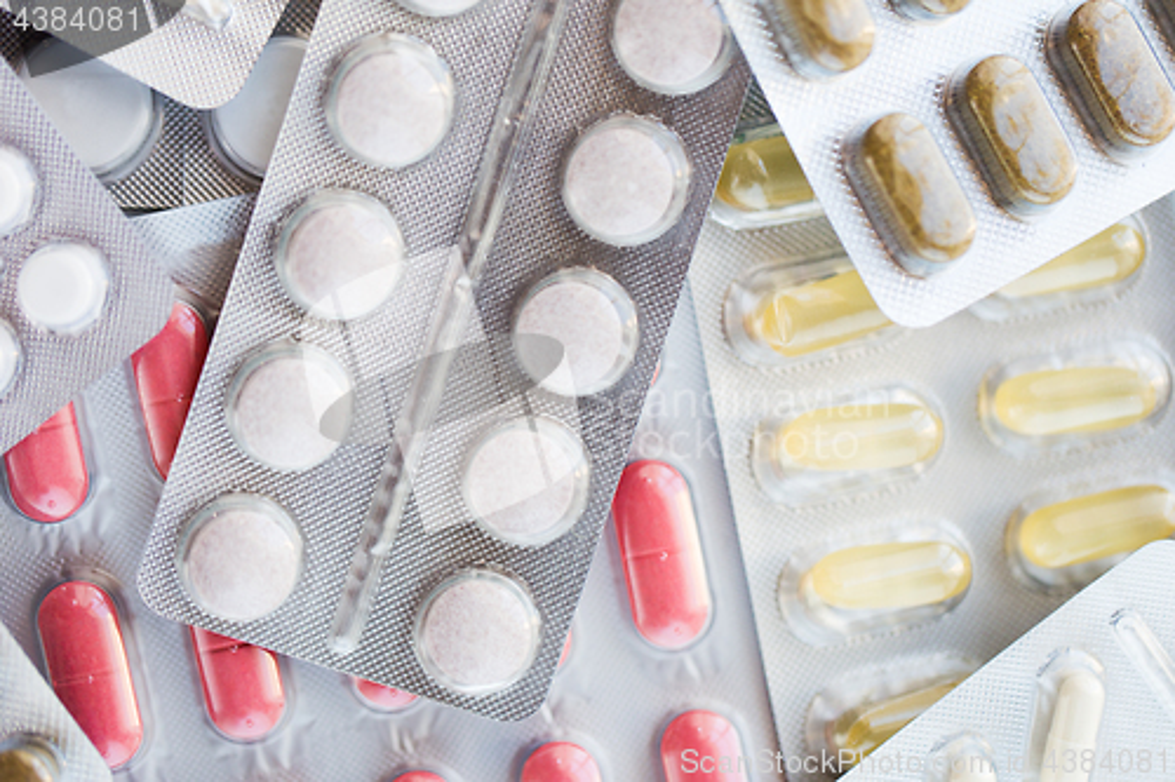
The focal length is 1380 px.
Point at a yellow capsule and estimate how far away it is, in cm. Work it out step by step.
Position in the image: (861, 437)
Edge pixels: (776, 445), (941, 430)
Apparent span = √((941 − 776)² + (445 − 430)²) = 166 px
Real span ≈ 1.7 cm
Depth = focal length × real span ÷ apparent span = 1380 × 1.7 ÷ 166 = 14.1 cm
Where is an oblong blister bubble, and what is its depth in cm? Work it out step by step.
Position in the image: (847, 447)
Edge pixels: (753, 468), (941, 423)
Apparent span = √((941 − 753)² + (468 − 423)²) = 193 px
Real span ≈ 1.9 cm
Depth = focal length × real span ÷ apparent span = 1380 × 1.9 ÷ 193 = 13.6 cm
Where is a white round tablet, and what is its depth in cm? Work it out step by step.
Position in the image: (95, 109)
Edge pixels: (34, 50), (146, 156)
Apparent span = √((146 − 34)² + (156 − 50)²) = 154 px
Real span ≈ 1.5 cm
Depth = focal length × real span ÷ apparent span = 1380 × 1.5 ÷ 154 = 13.4 cm
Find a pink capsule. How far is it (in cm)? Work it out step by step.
Position in the image: (661, 555)
Edge pixels: (645, 461), (677, 646)
Apparent span = √((677 − 645)² + (646 − 461)²) = 188 px
Real span ≈ 1.8 cm
Depth = focal length × real span ÷ apparent span = 1380 × 1.8 ÷ 188 = 13.2 cm
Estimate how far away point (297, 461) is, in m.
0.125
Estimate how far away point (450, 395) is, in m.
0.126
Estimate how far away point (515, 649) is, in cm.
12.6
